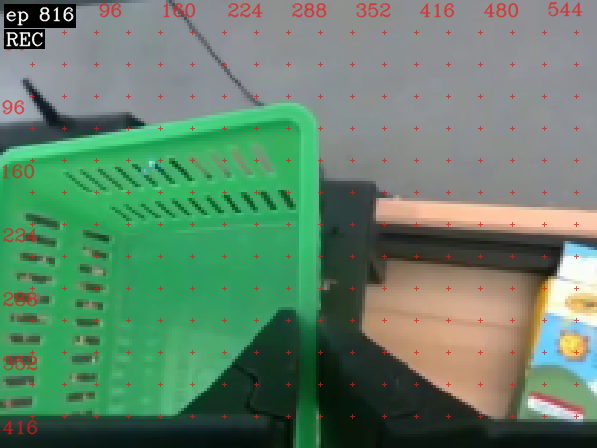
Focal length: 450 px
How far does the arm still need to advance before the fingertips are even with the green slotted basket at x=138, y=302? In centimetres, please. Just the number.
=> 6.4
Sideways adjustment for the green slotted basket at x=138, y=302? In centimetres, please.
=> left: 6.4
